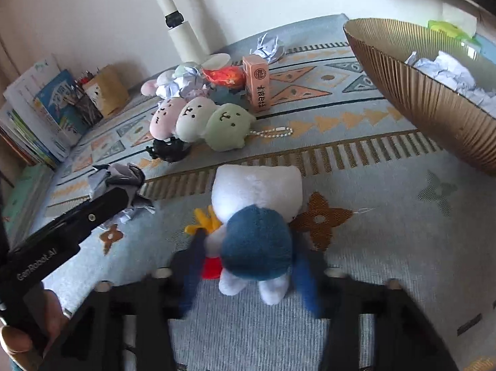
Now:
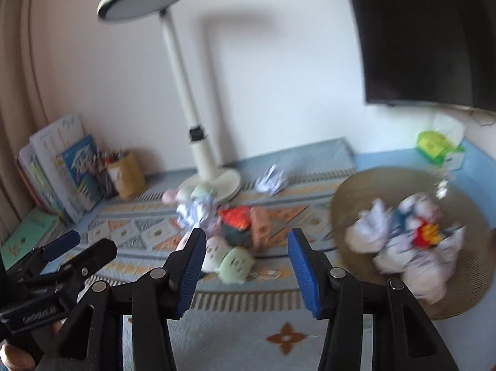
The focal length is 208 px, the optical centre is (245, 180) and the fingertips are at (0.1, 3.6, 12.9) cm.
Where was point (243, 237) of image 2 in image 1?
[236, 99]
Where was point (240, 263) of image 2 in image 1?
[232, 118]
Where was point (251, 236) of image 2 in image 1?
[246, 93]
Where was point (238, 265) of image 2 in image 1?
[230, 120]
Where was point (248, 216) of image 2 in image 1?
[239, 70]
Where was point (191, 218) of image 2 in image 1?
[173, 97]
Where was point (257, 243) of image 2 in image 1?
[255, 98]
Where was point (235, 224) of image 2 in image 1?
[224, 80]
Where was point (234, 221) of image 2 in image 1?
[222, 77]
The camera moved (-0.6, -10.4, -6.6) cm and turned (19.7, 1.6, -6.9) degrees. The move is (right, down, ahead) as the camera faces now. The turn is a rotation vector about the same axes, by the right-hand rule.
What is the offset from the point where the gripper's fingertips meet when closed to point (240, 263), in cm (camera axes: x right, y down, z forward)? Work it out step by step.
Same point in image 1: (232, 118)
Lens distortion: too large to triangulate
Estimated depth ≈ 26.0 cm
Right of the camera ≈ -0.7 cm
Down from the camera ≈ 11.0 cm
From the fingertips = (right, down, depth) − fingertips = (-0.7, 11.0, 26.0) − (0.1, 3.6, 12.9) = (-0.8, 7.4, 13.1) cm
Would closing now pinch that exact spot? no
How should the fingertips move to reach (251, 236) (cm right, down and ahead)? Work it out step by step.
Same point in image 1: (246, 93)
Lens distortion: small
Corrected for the turn = (246, 93) rotated by (-19.7, -1.6, 6.9) degrees = (246, 169)
Disparity in y = 169 − 236 = -67 px
Pixels from centre = 169 − 180 = -11 px
Depth = (focal length × move down − pixels from centre × move ahead) ÷ disparity = (208 × (-10.4) − (-11) × (-6.6)) ÷ (-67) = (-2163.2 − 72.6) ÷ (-67) = -2235.8 ÷ (-67) = 33.4 cm
Right of the camera = (x − centre x) × depth ÷ focal length = (251 − 245) × 33.4 ÷ 208 = 1.0 cm
Down from the camera = (y − centre y) × depth ÷ focal length = (236 − 180) × 33.4 ÷ 208 = 9.0 cm
From the fingertips = (right, down, depth) − fingertips = (1.0, 9.0, 33.4) − (0.1, 3.6, 12.9) = (0.9, 5.4, 20.5) cm
Would closing now pinch that exact spot? no
